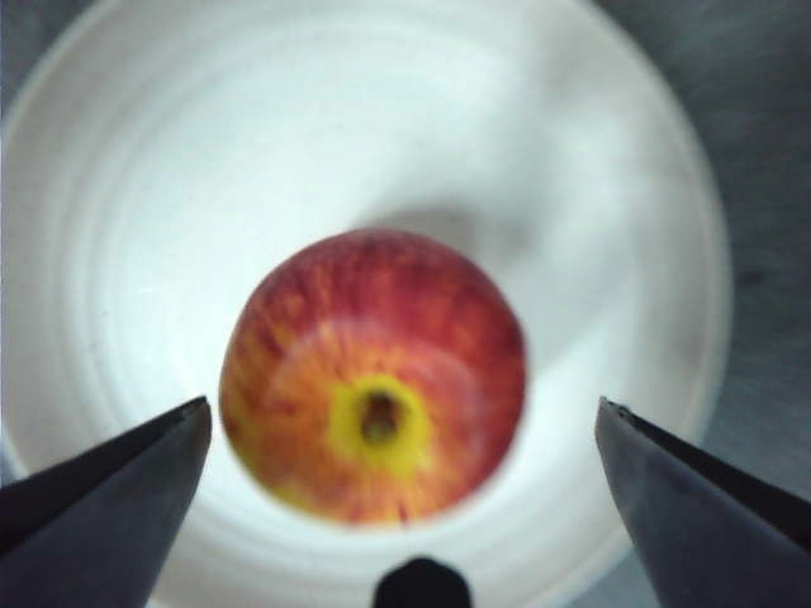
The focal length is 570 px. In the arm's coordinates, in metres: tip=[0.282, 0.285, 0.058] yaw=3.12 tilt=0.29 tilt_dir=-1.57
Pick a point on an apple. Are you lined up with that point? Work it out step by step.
Apple: at (375, 375)
Where the gripper would land: (415, 412)
Error right in the picture ~ -0.008 m
Error up in the picture ~ 0.013 m
Picture right, in the arm's axes = (cos(yaw), sin(yaw)) = (cos(3.12), sin(3.12)) = (-1.000, 0.022)
Picture up, in the arm's axes = (-sin(yaw), cos(yaw)) = (-0.022, -1.000)
Move = error right * picture right + error up * picture up = -0.008 * (-1.000, 0.022) + 0.013 * (-0.022, -1.000) = (0.008, -0.013) m
Target = tip + move = (0.282, 0.285) + (0.008, -0.013) = (0.290, 0.272) m
Distance to move = sqrt(0.008**2 + (-0.013)**2) = 0.015 m
Lined up (within 0.02 m)? 0.015 < 0.02, so yes
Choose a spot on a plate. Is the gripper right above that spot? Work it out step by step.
Plate: at (380, 114)
Where the gripper would land: (415, 412)
Error right in the picture ~ -0.012 m
Error up in the picture ~ 0.078 m
Picture right, in the arm's axes = (cos(yaw), sin(yaw)) = (cos(3.12), sin(3.12)) = (-1.000, 0.022)
Picture up, in the arm's axes = (-sin(yaw), cos(yaw)) = (-0.022, -1.000)
Move = error right * picture right + error up * picture up = -0.012 * (-1.000, 0.022) + 0.078 * (-0.022, -1.000) = (0.010, -0.078) m
Target = tip + move = (0.282, 0.285) + (0.010, -0.078) = (0.292, 0.207) m
Distance to move = sqrt(0.010**2 + (-0.078)**2) = 0.079 m
Lined up (within 0.02 m)? 0.079 >= 0.02, so no
